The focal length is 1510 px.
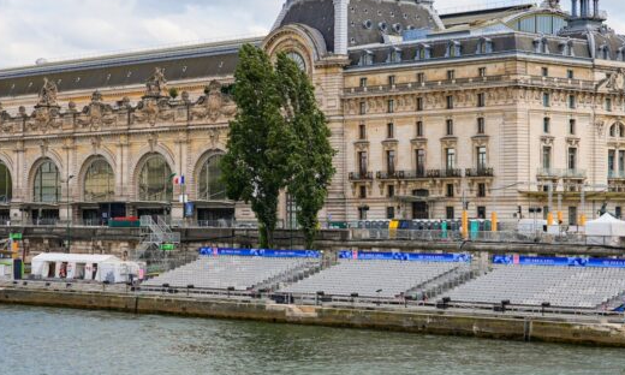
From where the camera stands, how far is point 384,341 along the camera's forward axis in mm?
75211

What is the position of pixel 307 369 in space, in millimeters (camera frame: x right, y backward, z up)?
(-230, -66069, -7922)

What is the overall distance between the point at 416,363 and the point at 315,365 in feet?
14.6

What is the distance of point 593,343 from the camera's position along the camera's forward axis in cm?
7230

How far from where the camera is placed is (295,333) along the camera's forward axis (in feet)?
262

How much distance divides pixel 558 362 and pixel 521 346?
19.6 ft

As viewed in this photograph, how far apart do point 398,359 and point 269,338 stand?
11.4m

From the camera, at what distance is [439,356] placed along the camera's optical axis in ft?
228

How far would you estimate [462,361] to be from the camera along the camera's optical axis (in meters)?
67.6

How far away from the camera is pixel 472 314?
78049mm

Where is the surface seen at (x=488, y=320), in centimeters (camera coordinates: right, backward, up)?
(890, -7635, -671)

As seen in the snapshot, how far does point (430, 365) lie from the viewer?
217 ft

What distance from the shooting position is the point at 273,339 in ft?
254

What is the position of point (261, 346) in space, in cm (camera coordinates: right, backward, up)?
(-250, -7458, -782)

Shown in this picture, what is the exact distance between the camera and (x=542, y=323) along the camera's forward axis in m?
74.4
